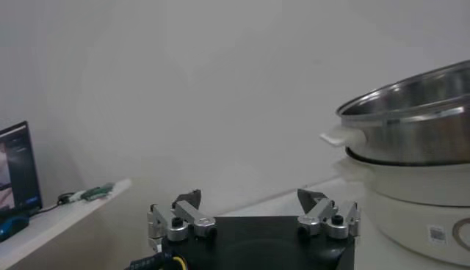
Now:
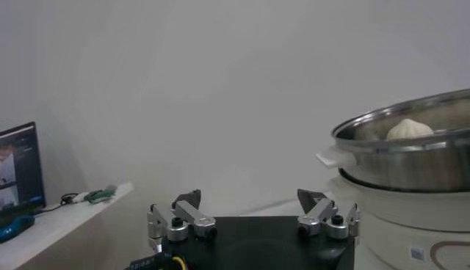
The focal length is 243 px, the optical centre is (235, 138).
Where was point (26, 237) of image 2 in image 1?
[18, 238]
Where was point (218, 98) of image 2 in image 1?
[215, 87]
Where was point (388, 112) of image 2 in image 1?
[396, 88]
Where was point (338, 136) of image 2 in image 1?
[343, 113]
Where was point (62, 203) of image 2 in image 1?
[58, 203]
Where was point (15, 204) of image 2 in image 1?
[11, 206]
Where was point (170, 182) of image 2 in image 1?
[170, 177]
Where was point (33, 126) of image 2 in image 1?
[25, 126]
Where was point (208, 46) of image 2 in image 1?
[202, 34]
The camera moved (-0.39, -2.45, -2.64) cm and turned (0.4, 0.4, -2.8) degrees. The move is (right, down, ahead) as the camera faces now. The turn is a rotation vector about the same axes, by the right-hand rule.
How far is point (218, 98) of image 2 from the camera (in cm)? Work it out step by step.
Match in image 1: (215, 87)
Lens distortion: small
Without the rotation = (215, 87) rotated by (-0.4, -0.4, 2.8) degrees = (216, 88)
Disparity in y = 88 − 98 = -10 px
Pixels from centre = 88 − 138 = -50 px
Depth = (focal length × move down − pixels from centre × move ahead) ÷ disparity = (243 × (-2.45) − (-50) × (-2.64)) ÷ (-10) = (-595.35 − 132) ÷ (-10) = -727.35 ÷ (-10) = 72.7 cm
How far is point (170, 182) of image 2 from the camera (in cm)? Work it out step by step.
Match in image 1: (170, 177)
Lens distortion: small
Without the rotation = (170, 177) rotated by (-0.4, -0.4, 2.8) degrees = (166, 176)
Disparity in y = 176 − 182 = -6 px, too small to triangulate
Estimated depth ≈ 77.8 cm
